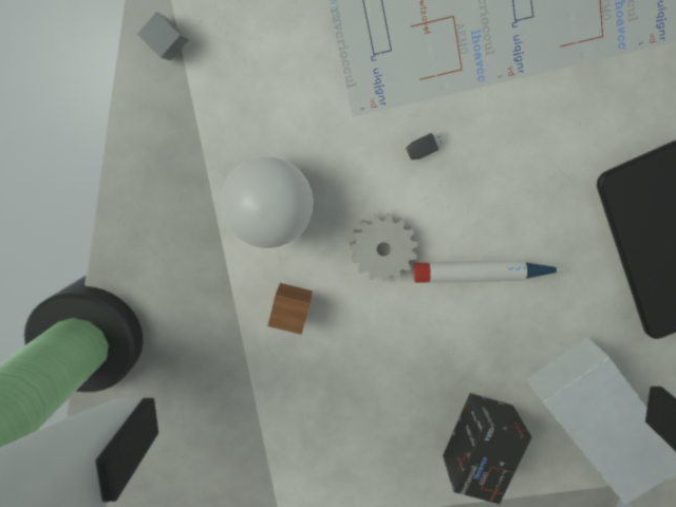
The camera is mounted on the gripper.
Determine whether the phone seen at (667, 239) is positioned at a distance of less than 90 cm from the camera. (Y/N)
Y

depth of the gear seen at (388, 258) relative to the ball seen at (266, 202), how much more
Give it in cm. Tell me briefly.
Around 6.5 cm, I think.

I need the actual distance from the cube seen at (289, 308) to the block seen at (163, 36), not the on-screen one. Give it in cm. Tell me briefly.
Roughly 21.6 cm.

